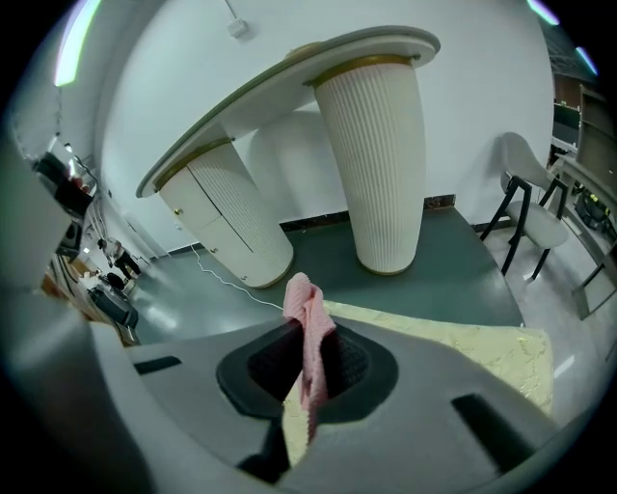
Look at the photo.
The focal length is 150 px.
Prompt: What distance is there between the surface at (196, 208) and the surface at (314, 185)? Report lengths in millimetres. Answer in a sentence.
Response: The vector from the surface at (196, 208) to the surface at (314, 185) has a length of 662 millimetres.

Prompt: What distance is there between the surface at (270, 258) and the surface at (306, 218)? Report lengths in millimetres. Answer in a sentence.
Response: The vector from the surface at (270, 258) to the surface at (306, 218) has a length of 446 millimetres.

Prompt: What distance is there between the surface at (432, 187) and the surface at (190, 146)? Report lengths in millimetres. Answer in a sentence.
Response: The vector from the surface at (432, 187) to the surface at (190, 146) has a length of 1173 millimetres.

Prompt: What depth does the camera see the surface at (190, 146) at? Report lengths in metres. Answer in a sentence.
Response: Relative to the camera, the surface at (190, 146) sits at a depth of 0.305 metres.

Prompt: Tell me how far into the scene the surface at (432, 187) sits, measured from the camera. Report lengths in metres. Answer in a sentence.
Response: Relative to the camera, the surface at (432, 187) sits at a depth of 0.706 metres.

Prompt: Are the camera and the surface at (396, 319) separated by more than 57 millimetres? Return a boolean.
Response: true

